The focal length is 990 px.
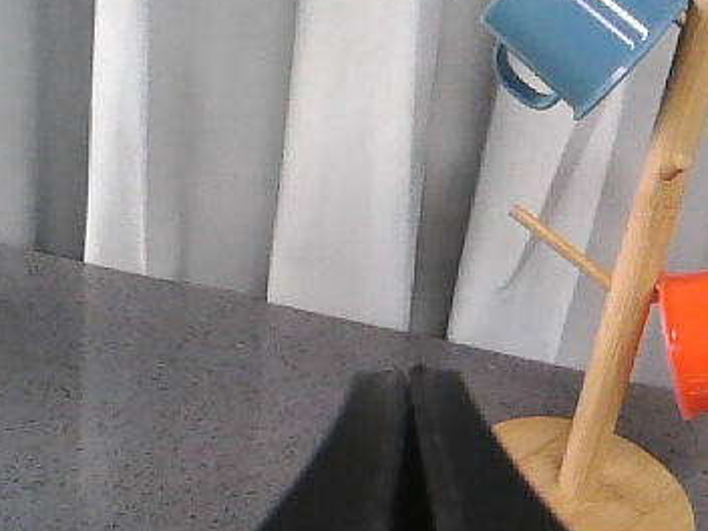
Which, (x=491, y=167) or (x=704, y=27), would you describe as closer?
(x=704, y=27)

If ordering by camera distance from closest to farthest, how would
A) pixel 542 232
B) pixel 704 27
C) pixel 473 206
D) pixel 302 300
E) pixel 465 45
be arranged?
pixel 704 27
pixel 542 232
pixel 465 45
pixel 473 206
pixel 302 300

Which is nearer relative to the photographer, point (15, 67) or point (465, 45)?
point (465, 45)

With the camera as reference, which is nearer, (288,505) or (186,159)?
(288,505)

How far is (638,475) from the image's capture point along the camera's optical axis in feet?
1.886

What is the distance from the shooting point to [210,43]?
65.9cm

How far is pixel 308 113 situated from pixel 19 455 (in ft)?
0.888

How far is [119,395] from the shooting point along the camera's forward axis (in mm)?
602

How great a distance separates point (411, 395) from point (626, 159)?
0.535m

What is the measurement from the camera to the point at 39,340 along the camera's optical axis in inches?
25.15

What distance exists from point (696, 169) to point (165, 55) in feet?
1.150

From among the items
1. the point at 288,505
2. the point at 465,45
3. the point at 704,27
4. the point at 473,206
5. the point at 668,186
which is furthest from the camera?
the point at 473,206

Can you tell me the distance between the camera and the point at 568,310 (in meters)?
0.673

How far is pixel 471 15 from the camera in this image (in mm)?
619

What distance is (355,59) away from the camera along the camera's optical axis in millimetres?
617

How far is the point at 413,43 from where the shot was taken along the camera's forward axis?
0.590 m

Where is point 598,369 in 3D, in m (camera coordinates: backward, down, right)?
(-0.520, 0.054, 0.129)

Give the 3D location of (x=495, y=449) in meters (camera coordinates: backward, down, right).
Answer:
(-0.094, 0.017, 0.013)

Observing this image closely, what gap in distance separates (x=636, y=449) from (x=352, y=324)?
8.38 inches

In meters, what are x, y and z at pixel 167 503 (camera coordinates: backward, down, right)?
(-0.527, 0.122, -0.095)

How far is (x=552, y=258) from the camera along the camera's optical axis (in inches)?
25.90

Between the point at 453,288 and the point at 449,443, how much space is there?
0.620m

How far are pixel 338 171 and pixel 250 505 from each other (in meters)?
0.232
